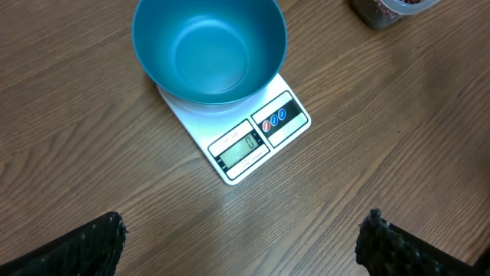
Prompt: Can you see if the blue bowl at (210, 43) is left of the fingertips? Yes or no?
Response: yes

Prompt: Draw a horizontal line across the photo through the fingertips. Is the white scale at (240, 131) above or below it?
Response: above

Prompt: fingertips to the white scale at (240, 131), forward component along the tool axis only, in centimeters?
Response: 23.2cm

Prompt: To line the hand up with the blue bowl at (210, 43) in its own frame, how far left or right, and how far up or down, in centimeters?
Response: 4.7cm left / 4.1cm up

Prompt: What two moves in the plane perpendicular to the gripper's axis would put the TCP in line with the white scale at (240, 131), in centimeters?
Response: 0.7cm left / 6.6cm down

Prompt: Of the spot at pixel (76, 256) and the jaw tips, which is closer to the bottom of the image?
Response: the spot at pixel (76, 256)

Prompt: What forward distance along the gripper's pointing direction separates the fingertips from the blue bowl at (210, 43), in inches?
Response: 11.0in

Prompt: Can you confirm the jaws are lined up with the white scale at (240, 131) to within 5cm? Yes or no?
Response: no

